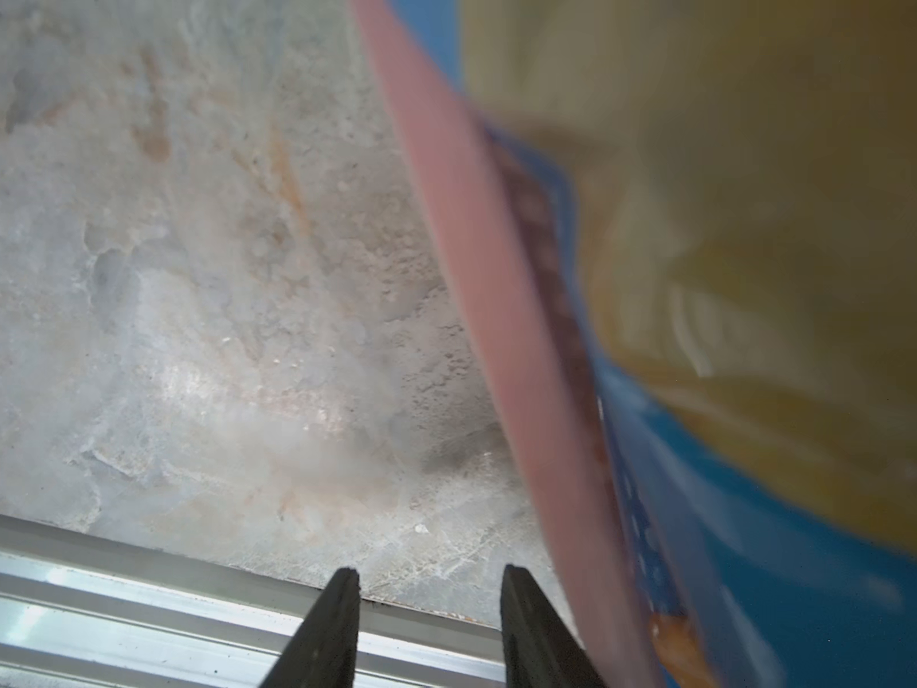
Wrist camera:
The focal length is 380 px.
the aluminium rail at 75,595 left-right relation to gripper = left
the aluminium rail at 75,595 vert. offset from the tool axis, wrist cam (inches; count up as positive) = -2.2
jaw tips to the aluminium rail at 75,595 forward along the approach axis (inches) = 1.3
